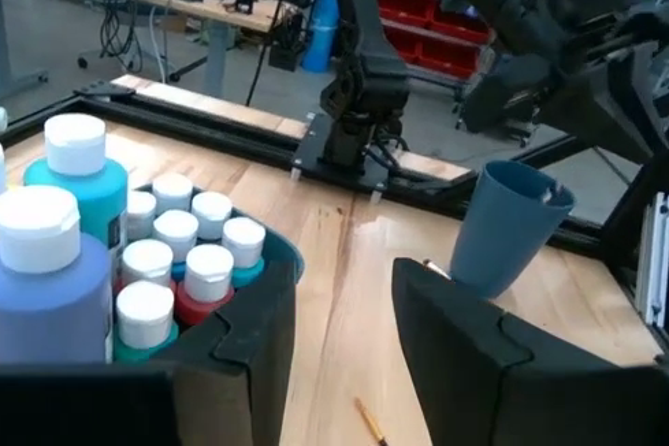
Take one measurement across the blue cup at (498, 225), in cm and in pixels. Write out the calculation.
Real size: about 7.1 cm
Opposite edges: (469, 206), (536, 250)
Size in the image = sqrt((536 - 469)^2 + (250 - 206)^2) = 80 px
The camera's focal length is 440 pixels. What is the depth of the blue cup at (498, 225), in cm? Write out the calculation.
Depth = focal length * real size / size in the image = 440 * 7.1 / 80 = 39.0 cm
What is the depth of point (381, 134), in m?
0.678
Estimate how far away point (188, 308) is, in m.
0.254
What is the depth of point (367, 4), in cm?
54.1
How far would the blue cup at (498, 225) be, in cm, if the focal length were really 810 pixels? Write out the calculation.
Depth = focal length * real size / size in the image = 810 * 7.1 / 80 = 71.9 cm
